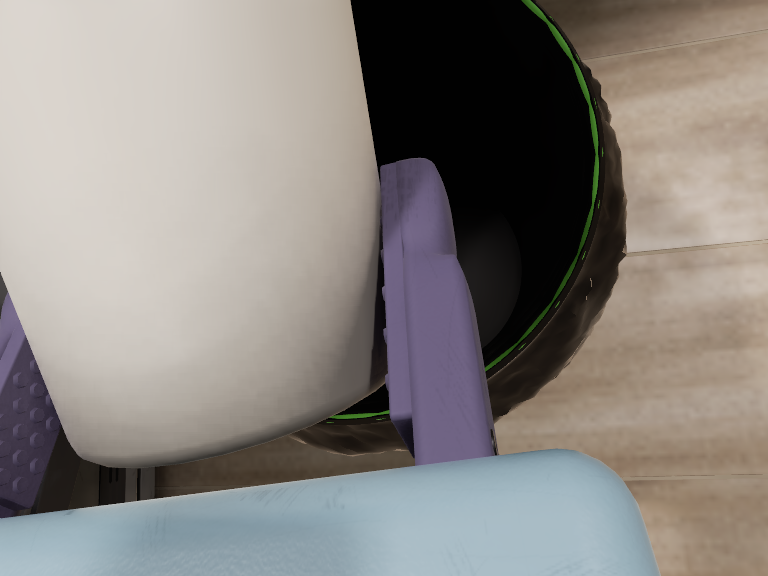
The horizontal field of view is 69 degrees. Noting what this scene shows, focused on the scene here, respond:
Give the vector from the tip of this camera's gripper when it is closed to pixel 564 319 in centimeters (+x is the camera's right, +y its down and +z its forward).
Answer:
(8.9, 3.5, 15.9)

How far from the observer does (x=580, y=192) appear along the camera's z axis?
28.2cm

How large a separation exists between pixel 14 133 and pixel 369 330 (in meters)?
0.059

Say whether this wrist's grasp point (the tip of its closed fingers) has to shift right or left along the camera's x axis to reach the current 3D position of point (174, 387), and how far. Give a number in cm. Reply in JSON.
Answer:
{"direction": "left", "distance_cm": 3.1}

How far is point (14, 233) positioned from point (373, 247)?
5.5 centimetres

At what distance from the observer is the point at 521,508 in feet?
0.172

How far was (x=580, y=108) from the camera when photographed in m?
0.270

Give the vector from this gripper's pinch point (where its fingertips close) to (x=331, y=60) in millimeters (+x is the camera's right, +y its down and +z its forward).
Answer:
(-9, -17, -27)

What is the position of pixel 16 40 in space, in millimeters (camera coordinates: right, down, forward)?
(-47, -32, 72)

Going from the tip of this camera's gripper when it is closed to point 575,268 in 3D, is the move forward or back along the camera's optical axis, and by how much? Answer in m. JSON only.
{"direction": "forward", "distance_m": 0.130}

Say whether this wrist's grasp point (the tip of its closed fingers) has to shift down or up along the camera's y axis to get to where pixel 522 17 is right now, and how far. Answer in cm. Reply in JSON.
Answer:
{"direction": "up", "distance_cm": 11.8}

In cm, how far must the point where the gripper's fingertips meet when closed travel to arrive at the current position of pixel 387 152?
40.9

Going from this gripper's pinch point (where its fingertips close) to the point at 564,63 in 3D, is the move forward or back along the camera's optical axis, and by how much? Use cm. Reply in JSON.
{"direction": "forward", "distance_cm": 15.4}

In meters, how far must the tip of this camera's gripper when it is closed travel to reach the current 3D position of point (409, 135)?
0.387

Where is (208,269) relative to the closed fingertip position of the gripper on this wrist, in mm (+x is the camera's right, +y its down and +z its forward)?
(-25, 17, -38)

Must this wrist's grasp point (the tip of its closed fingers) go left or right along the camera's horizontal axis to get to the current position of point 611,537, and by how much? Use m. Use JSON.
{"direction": "right", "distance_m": 0.020}

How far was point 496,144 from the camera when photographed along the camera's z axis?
0.434 m

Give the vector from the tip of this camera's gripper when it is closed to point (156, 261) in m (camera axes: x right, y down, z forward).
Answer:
(-0.032, 0.016, -0.040)

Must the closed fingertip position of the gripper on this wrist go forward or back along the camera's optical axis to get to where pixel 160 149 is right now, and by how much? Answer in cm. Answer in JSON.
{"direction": "back", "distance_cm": 4.2}

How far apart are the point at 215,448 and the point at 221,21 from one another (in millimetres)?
61
